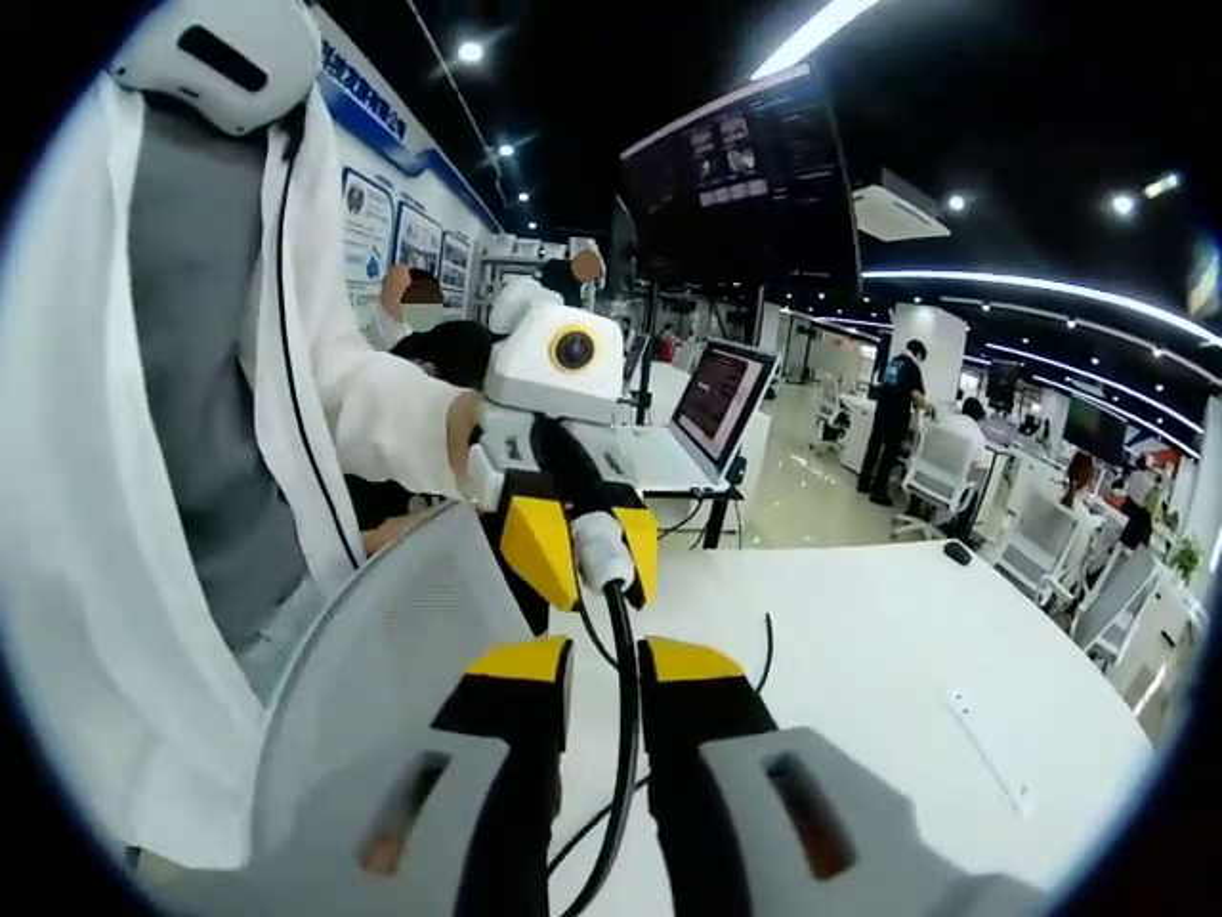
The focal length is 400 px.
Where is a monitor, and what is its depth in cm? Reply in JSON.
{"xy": [732, 377], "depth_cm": 74.6}
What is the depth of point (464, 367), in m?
0.83
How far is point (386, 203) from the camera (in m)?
1.77
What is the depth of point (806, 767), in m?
0.05
